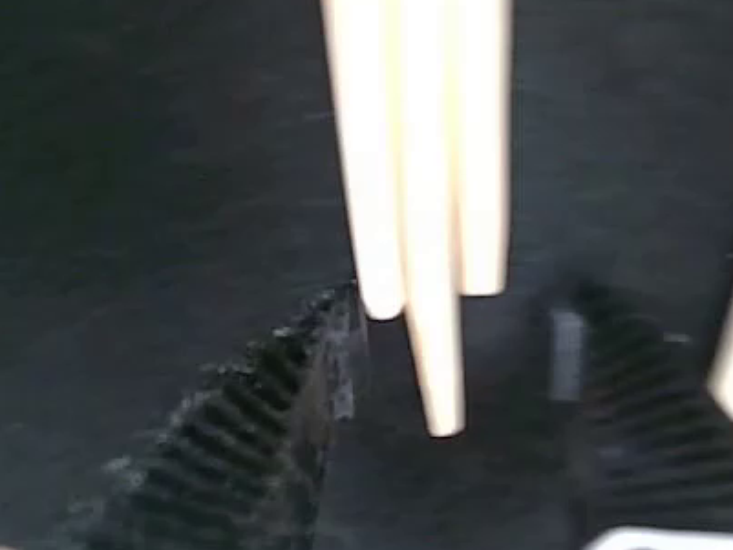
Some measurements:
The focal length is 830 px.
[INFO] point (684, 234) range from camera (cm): 11.0
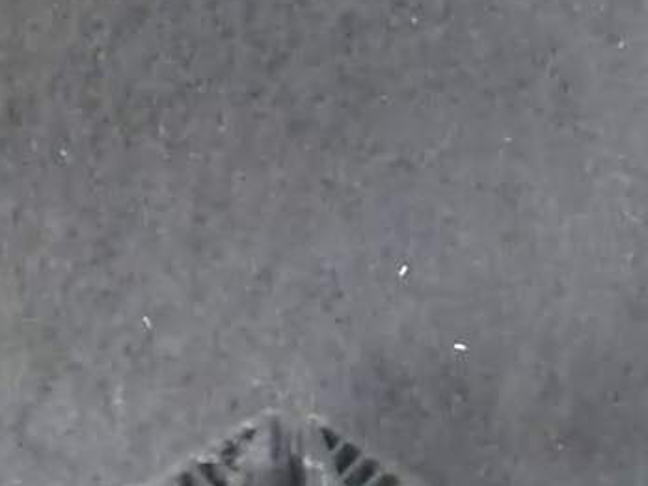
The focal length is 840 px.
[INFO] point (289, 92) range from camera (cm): 16.4
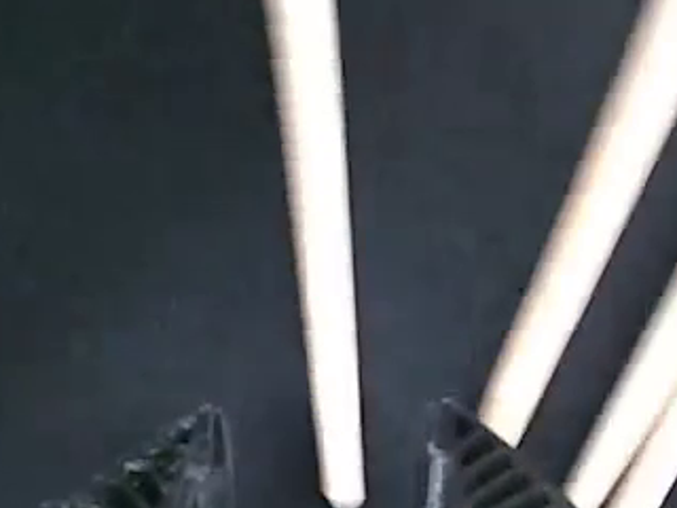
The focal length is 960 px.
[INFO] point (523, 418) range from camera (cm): 14.5
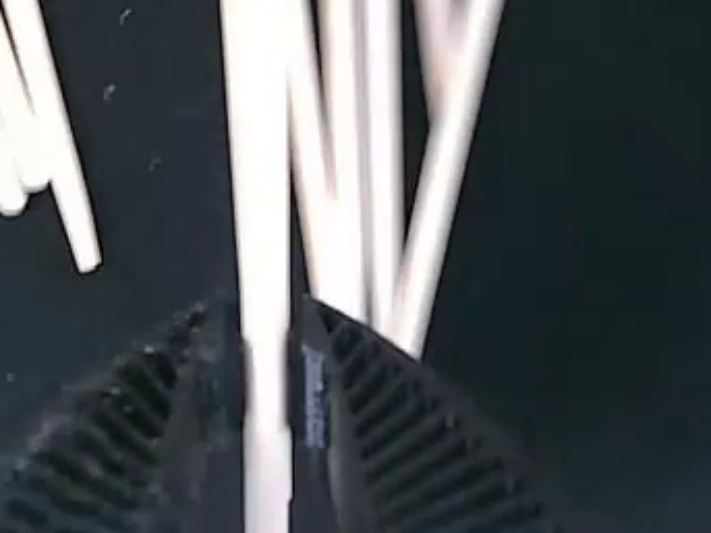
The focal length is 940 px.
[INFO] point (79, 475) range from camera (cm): 9.6
